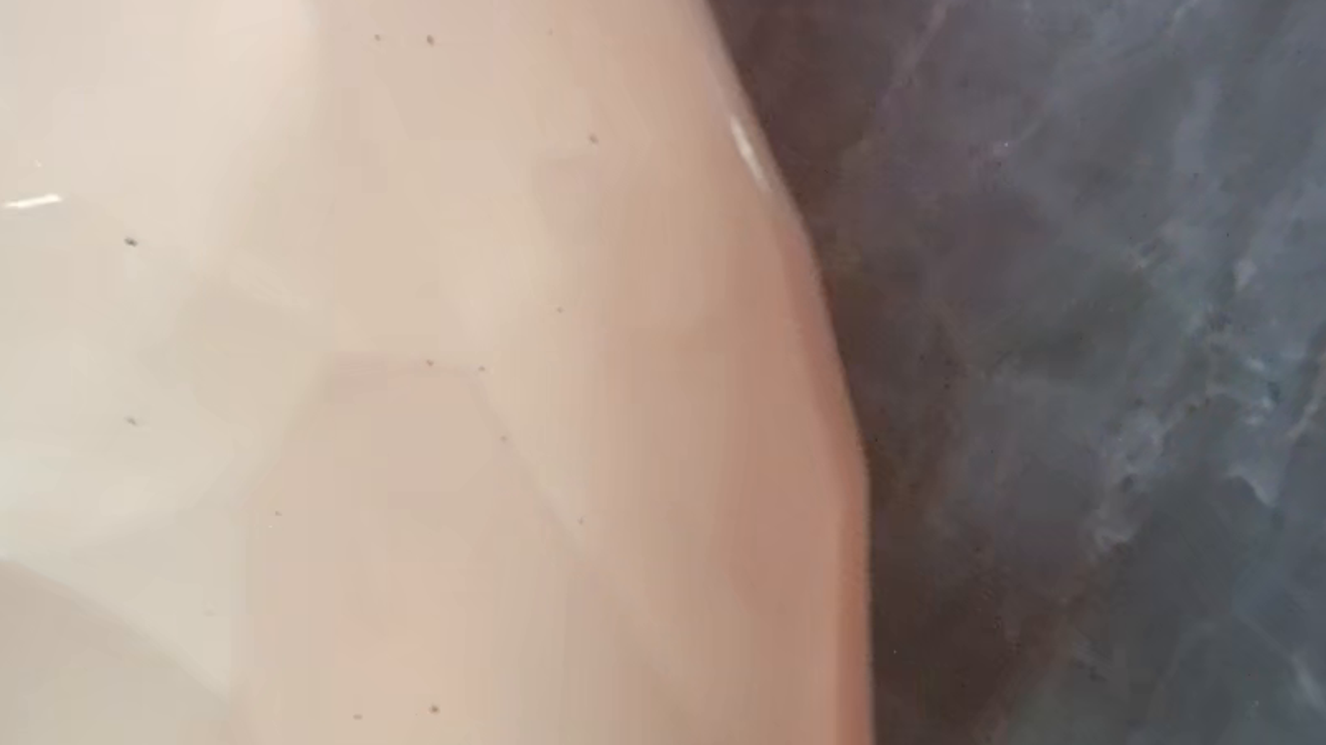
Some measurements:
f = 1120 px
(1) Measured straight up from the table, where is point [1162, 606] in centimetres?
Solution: 0.0
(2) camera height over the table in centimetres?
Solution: 14.7
